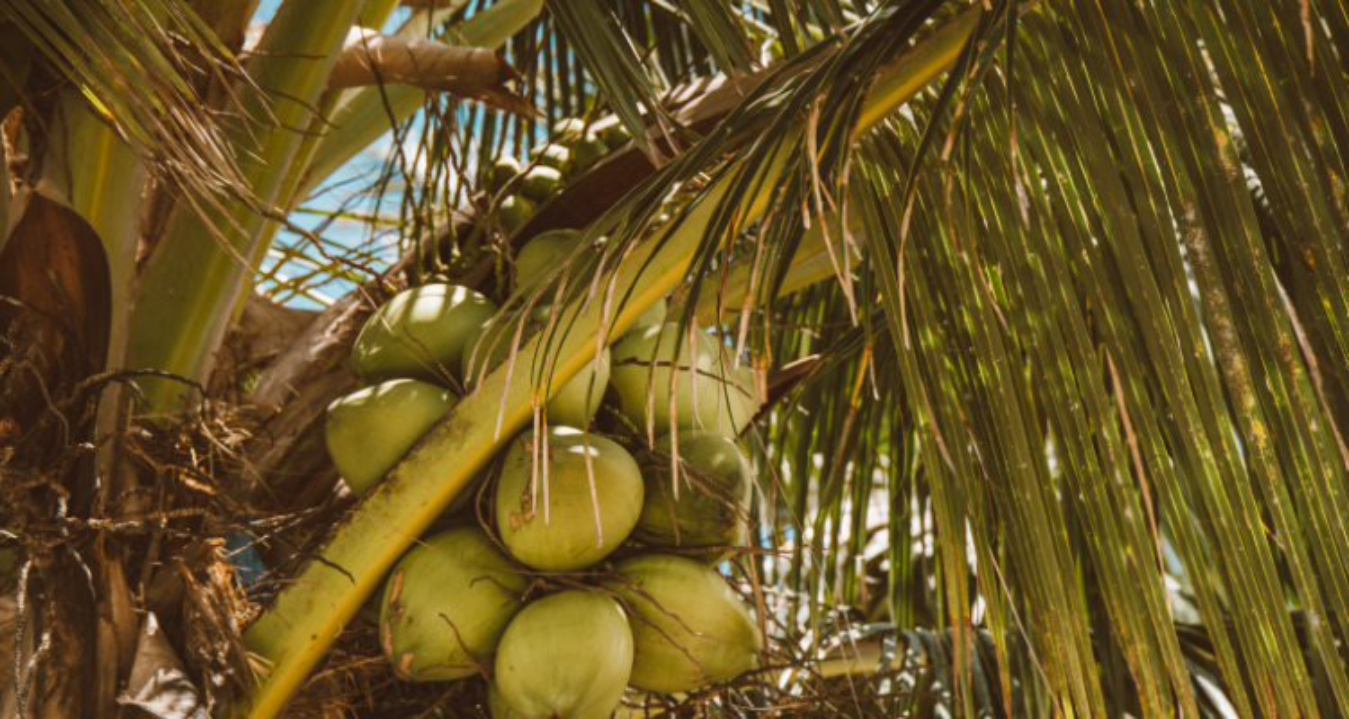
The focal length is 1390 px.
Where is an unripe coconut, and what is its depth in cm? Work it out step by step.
Pixel: (448, 606)
Edge pixels: (400, 676), (491, 543)
Size in the image = √((491 - 400)² + (676 - 543)²) = 161 px
Actual size ≈ 20.3 cm
Depth = focal length × actual size / size in the image = 1390 × 20.3 / 161 = 175.3 cm
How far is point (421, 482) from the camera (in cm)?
174.4
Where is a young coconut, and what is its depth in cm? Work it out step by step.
Pixel: (684, 624)
Edge pixels: (625, 561), (734, 676)
Size in the image = √((734 - 625)² + (676 - 561)²) = 158 px
Actual size ≈ 20.2 cm
Depth = focal length × actual size / size in the image = 1390 × 20.2 / 158 = 177.7 cm
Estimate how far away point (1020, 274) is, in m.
1.62
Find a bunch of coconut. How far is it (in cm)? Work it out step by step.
Pixel: (562, 505)
Edge pixels: (436, 286), (670, 689)
Size in the image = √((670 - 436)² + (689 - 286)²) = 466 px
Actual size ≈ 59.1 cm
Depth = focal length × actual size / size in the image = 1390 × 59.1 / 466 = 176.3 cm
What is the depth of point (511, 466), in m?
1.75
